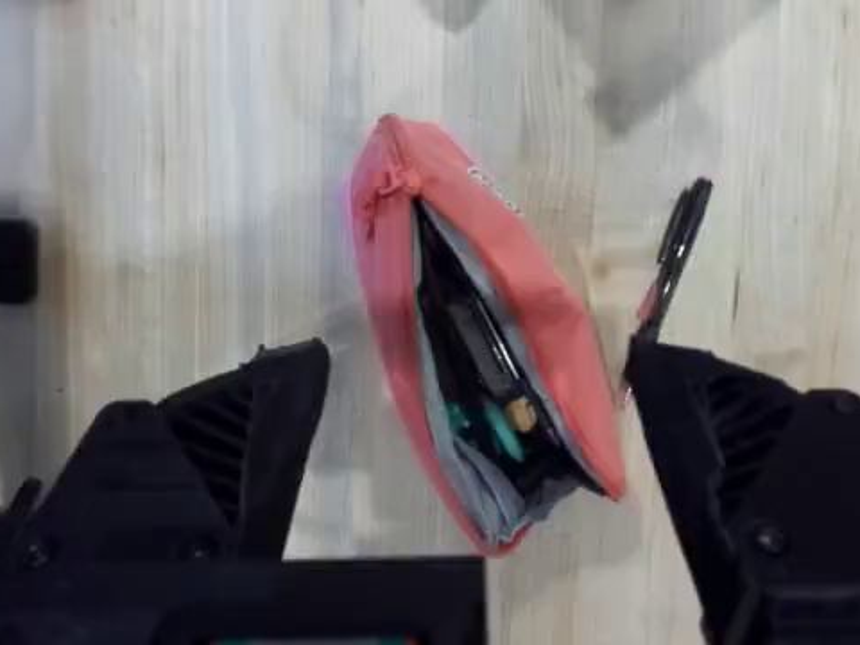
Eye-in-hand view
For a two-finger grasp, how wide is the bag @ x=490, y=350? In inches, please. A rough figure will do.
~4 in
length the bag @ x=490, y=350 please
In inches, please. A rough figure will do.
~9 in
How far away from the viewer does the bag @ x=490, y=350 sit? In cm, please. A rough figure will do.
~36 cm
